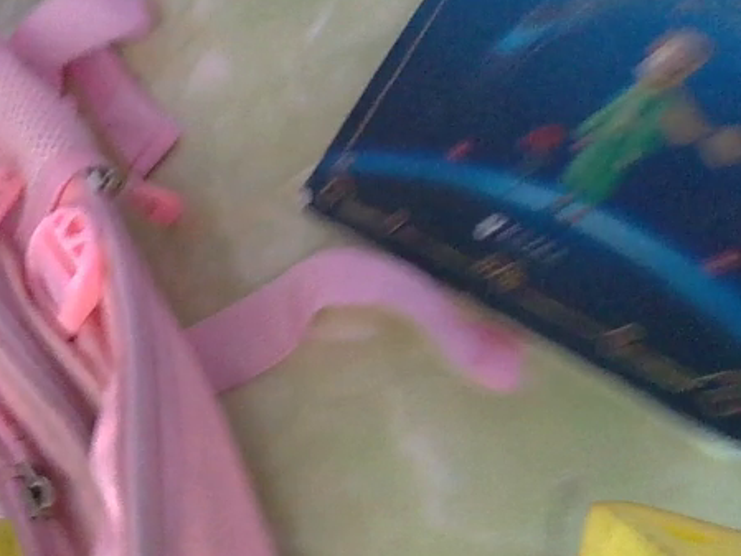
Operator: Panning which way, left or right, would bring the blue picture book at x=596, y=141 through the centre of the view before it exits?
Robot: right
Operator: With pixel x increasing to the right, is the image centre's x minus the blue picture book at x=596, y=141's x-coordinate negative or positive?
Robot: negative
